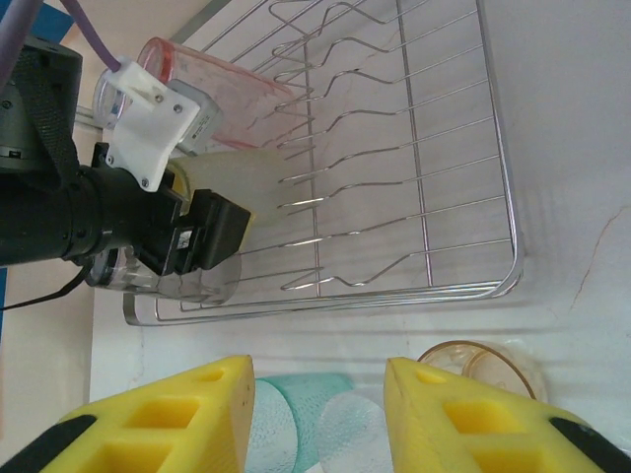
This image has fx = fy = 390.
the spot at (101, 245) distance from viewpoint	24.1 centimeters
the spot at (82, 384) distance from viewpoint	76.9 centimeters
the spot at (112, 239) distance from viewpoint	24.6 centimeters
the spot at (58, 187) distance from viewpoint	20.8 centimeters
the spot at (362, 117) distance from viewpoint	37.8 centimeters
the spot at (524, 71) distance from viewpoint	28.7 centimeters
